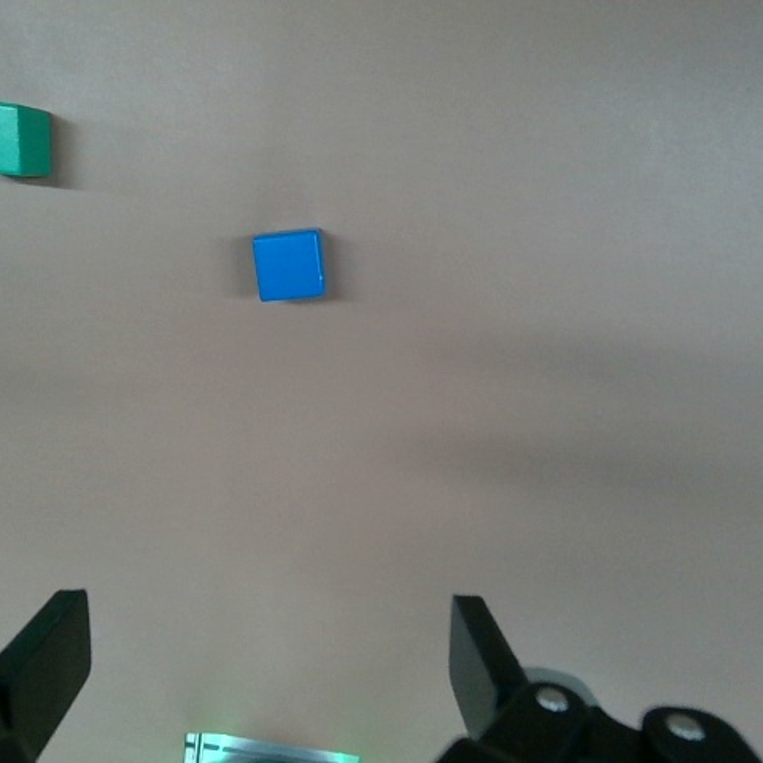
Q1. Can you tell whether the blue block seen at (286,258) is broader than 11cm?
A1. nope

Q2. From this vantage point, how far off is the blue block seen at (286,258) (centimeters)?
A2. 46.3

